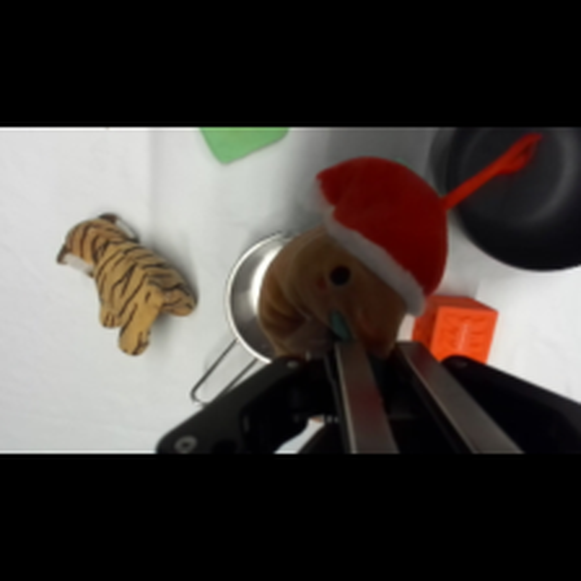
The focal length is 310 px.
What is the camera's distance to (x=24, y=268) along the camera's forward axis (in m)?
0.350

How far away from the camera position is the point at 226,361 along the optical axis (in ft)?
1.199

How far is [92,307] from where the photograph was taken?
0.358m

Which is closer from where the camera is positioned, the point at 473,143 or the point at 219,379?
the point at 473,143

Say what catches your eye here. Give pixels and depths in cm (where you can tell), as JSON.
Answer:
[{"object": "striped tiger toy", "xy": [128, 278], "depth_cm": 27.7}, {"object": "bowl", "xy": [520, 195], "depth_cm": 31.1}, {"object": "potato", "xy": [325, 296]}, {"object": "orange cube", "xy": [457, 328], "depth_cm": 29.4}, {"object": "small silver pan", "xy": [247, 302], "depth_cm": 32.4}]

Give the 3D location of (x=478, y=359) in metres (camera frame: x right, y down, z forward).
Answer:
(0.180, 0.063, 0.302)

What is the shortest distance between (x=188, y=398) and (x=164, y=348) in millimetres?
67

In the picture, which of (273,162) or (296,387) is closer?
(296,387)

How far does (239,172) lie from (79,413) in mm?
354

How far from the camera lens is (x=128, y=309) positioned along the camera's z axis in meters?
0.280

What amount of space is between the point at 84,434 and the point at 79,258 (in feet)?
0.802

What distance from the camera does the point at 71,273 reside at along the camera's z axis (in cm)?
35.0

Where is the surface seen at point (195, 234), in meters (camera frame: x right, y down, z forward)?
(-0.102, -0.064, 0.334)

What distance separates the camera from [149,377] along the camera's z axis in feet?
1.230

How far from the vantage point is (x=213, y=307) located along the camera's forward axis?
35.2 centimetres

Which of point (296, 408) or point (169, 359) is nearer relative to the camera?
point (296, 408)

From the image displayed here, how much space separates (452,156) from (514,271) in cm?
13.7

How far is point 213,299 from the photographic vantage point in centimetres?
34.9
